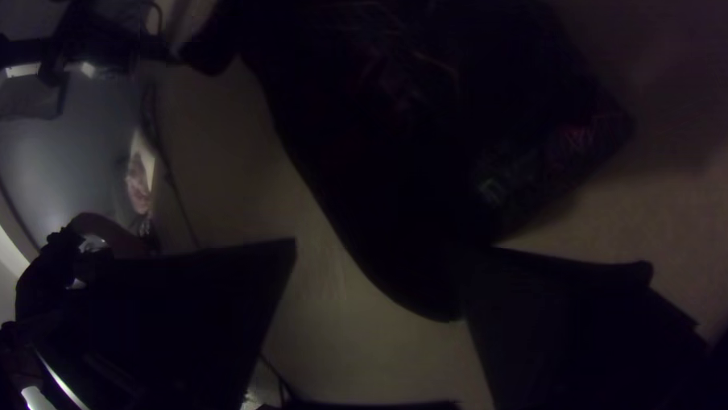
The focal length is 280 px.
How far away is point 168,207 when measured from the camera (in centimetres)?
39.7

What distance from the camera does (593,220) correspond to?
102 millimetres

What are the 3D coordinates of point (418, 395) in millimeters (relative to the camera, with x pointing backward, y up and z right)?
(-192, -164, 44)

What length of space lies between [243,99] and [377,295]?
19.4 centimetres

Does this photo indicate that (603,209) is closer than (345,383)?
Yes

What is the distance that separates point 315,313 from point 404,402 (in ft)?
0.386

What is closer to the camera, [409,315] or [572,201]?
[572,201]

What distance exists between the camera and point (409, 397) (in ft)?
0.649

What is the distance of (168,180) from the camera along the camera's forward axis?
1.202 ft

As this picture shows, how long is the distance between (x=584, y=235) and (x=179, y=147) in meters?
0.433

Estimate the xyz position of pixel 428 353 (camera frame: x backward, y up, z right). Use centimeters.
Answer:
(-17.5, -10.8, 4.4)

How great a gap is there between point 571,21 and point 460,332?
18.9 centimetres

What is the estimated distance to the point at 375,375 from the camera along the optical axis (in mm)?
211

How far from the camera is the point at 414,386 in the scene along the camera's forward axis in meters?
0.191

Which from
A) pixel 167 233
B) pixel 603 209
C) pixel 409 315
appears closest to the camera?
pixel 603 209

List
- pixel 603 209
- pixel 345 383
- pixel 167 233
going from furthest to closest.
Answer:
pixel 167 233 → pixel 345 383 → pixel 603 209

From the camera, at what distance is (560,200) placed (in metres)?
0.111

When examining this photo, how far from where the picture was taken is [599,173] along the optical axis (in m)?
0.096

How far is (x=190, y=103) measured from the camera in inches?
10.90

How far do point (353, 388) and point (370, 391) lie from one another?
0.072ft

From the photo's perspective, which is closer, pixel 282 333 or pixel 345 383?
pixel 345 383

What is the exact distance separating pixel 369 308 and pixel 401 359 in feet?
0.167

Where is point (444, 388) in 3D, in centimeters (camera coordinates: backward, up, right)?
(-17.5, -14.6, 6.1)
